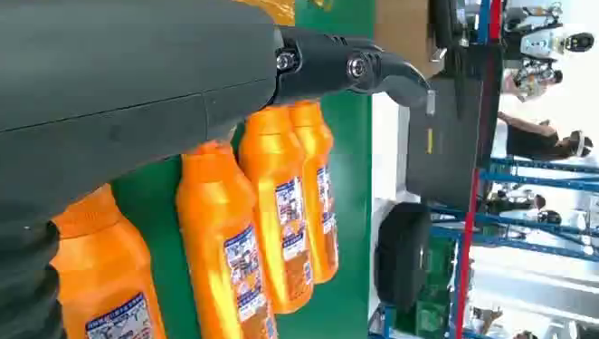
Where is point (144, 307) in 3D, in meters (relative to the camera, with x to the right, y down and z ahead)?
(-0.118, 0.106, 0.299)

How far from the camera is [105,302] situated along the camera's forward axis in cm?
27.0

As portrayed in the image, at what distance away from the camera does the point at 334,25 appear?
640 mm

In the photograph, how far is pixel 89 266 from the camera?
0.26 metres

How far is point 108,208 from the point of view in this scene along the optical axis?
0.27 m

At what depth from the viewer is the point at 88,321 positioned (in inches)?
10.35

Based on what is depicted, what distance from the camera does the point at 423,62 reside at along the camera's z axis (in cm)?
75.5

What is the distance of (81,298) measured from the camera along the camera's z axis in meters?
0.26

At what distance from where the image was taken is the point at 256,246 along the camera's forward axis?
0.41 m

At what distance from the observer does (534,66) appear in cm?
327.2
